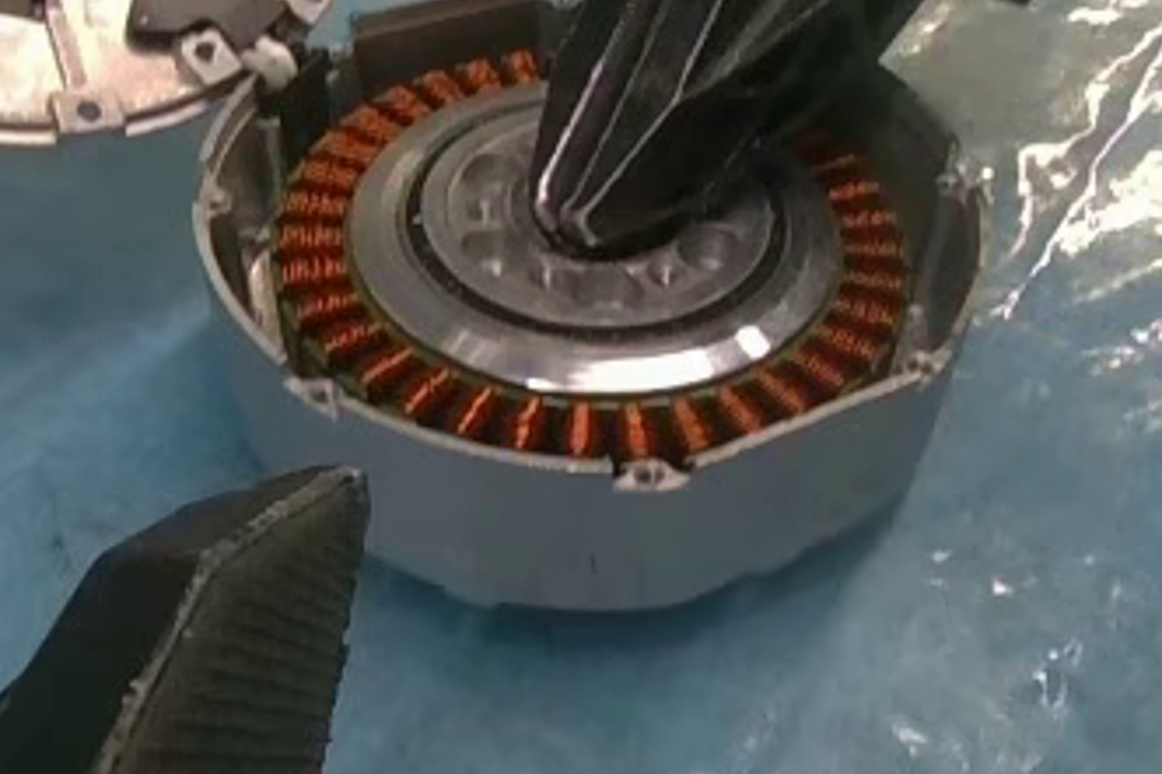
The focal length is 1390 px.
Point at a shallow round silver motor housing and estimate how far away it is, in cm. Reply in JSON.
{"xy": [495, 415], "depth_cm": 14.6}
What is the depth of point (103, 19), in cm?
16.6
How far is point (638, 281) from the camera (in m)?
0.157
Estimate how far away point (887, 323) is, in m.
0.160
